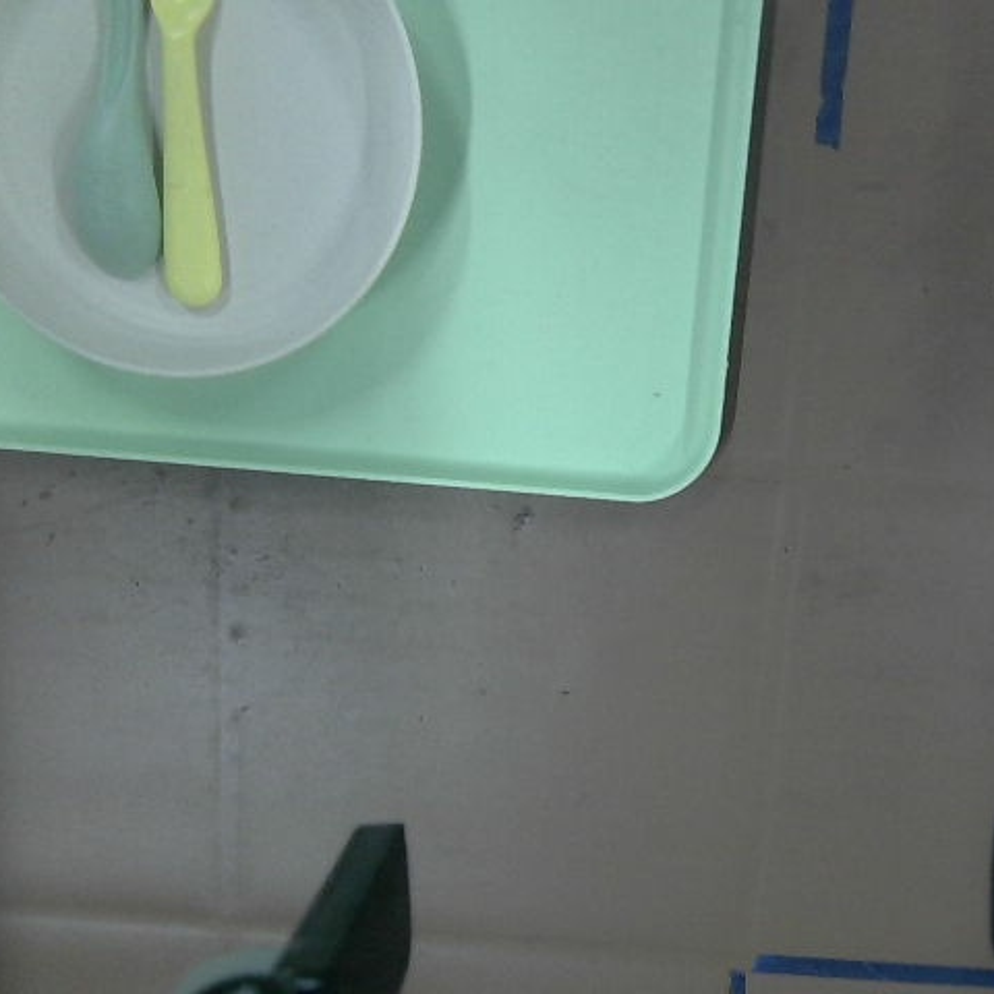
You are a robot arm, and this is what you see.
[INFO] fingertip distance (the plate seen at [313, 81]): 34.6 centimeters.
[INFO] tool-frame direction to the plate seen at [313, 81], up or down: Up.
